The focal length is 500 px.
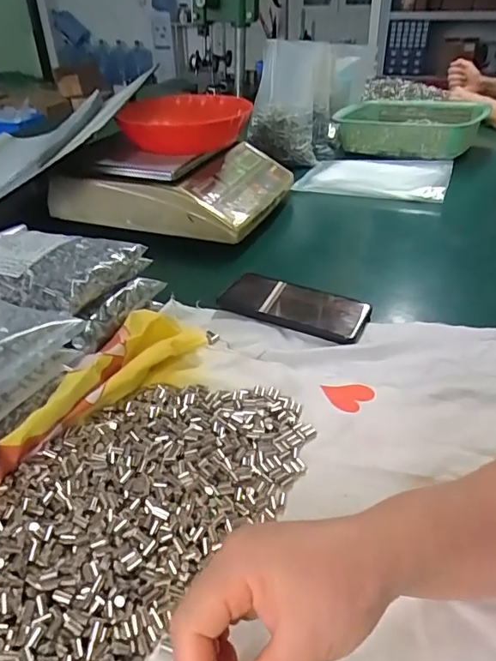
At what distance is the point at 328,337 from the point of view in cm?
51.8

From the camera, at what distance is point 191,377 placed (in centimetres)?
47.6

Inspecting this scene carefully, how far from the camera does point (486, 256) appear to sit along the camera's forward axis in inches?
26.65

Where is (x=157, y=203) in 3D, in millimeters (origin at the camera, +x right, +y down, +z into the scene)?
(-127, -178, 695)

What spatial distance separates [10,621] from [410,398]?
1.108 ft

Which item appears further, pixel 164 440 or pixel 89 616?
pixel 164 440

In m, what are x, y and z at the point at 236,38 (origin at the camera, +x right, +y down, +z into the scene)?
(-0.034, -0.861, 1.460)

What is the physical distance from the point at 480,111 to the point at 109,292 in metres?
0.871

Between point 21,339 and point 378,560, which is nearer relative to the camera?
point 378,560

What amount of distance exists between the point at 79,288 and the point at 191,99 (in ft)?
1.684

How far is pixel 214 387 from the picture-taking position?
466mm

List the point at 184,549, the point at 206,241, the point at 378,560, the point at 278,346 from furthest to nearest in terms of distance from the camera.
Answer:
the point at 206,241 > the point at 278,346 > the point at 184,549 > the point at 378,560

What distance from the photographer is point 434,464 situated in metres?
0.382

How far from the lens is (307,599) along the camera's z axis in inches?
8.49

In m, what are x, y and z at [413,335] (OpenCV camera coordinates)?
(0.171, 0.005, 0.515)

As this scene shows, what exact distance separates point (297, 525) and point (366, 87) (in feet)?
4.538

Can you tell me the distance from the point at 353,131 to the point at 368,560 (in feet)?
3.248

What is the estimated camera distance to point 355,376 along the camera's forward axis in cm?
47.0

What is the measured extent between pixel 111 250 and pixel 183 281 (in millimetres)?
216

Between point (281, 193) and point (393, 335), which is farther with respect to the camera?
point (281, 193)

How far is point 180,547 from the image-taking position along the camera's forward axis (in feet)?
1.052

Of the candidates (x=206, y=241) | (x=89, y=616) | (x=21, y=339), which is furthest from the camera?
(x=206, y=241)

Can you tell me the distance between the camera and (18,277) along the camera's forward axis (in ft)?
1.479
